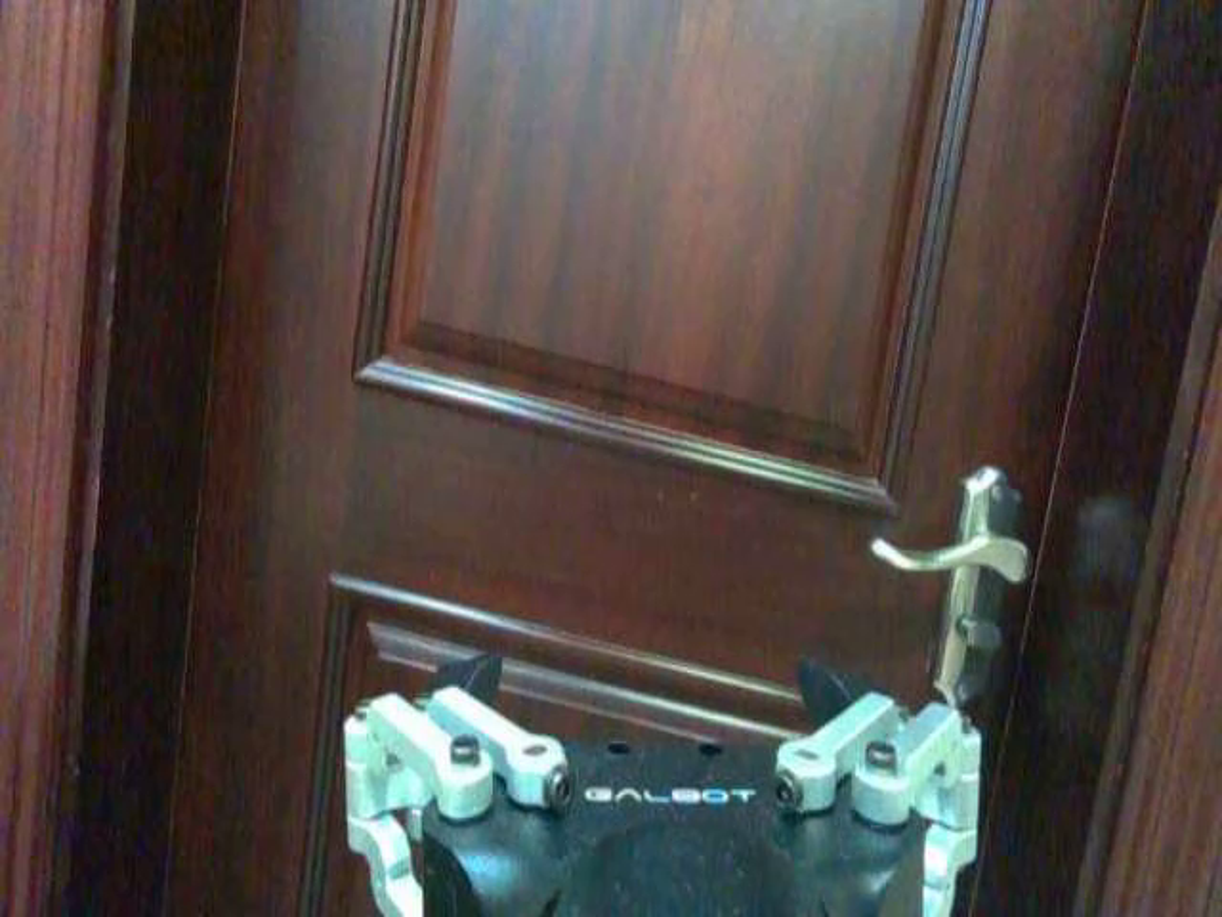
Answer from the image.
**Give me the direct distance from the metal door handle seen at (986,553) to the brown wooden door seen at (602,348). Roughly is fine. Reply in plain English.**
Estimated: 31 centimetres.

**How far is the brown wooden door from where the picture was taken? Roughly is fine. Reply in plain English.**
Approximately 50 centimetres.

